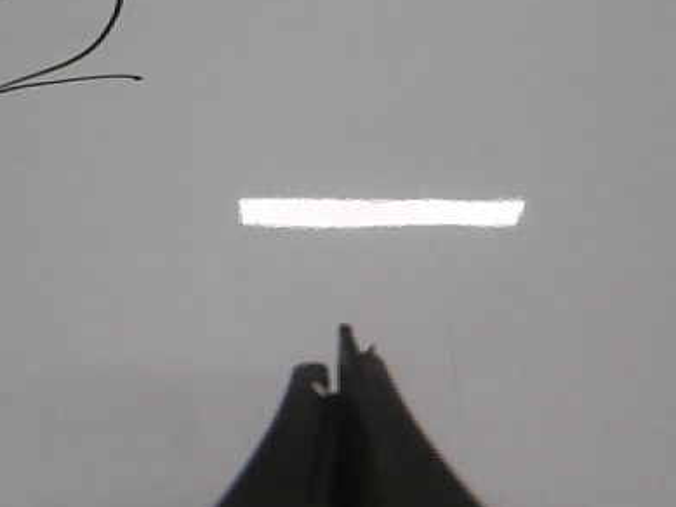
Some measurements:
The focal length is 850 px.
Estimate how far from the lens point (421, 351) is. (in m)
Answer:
Point (421, 351) sits about 0.363 metres away.
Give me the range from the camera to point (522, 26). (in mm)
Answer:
Depth: 375 millimetres.
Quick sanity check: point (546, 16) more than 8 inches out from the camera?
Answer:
Yes.
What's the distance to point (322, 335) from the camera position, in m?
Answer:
Looks like 0.362 metres.
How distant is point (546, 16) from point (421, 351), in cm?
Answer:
It's about 15.8 centimetres.
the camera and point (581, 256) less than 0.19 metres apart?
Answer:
No.
